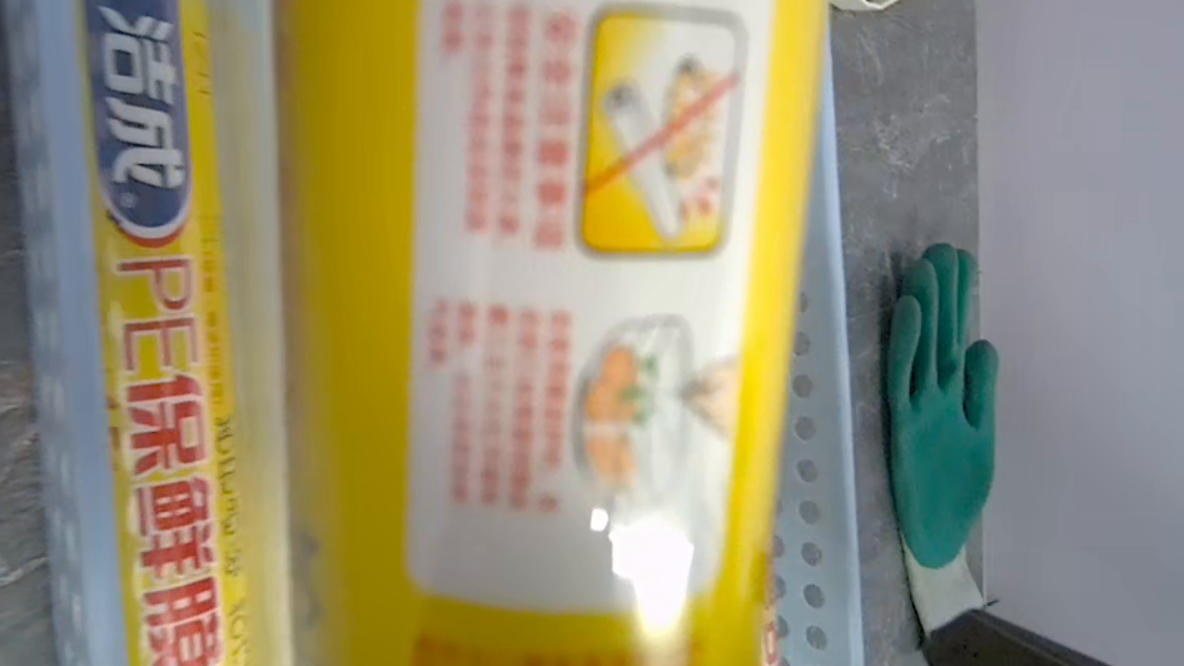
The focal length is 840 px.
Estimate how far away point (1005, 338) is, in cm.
62.1
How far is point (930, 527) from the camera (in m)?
0.496
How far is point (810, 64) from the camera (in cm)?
5.7
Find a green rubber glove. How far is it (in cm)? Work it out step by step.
Location: (944, 372)
Edge pixels: (933, 567), (947, 246)
Span in the image = sqrt((947 - 933)^2 + (567 - 246)^2) = 321 px
Physical span: about 17.8 cm
Depth = focal length * physical span / span in the image = 840 * 17.8 / 321 = 46.6 cm
